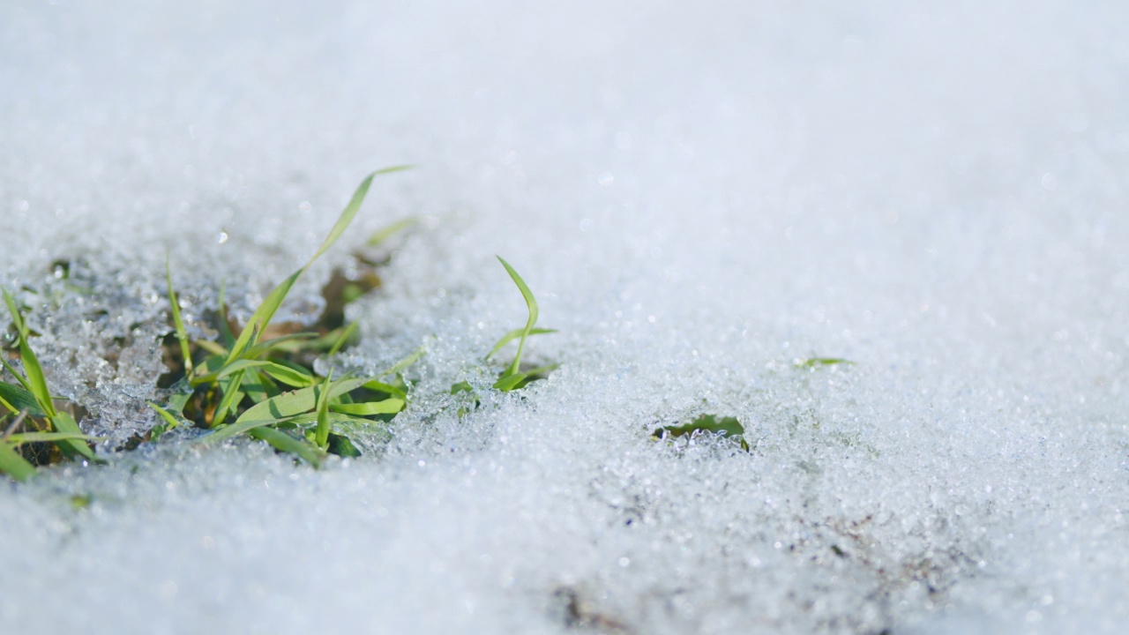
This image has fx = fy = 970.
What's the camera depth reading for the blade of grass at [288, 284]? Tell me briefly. In camera coordinates, the blade of grass at [288, 284] has a depth of 24.2 centimetres.
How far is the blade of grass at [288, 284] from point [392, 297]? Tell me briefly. The 3D distance between the blade of grass at [288, 284] and point [392, 297] comes to 5.3 centimetres.
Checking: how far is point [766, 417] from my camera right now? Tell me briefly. From the viewpoint of this photo, point [766, 417] is 23.9 centimetres away.
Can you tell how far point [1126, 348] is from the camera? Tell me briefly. Along the camera's viewing axis, point [1126, 348] is 27.5 centimetres out.
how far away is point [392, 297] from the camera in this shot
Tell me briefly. The depth of point [392, 297] is 29.2 centimetres.
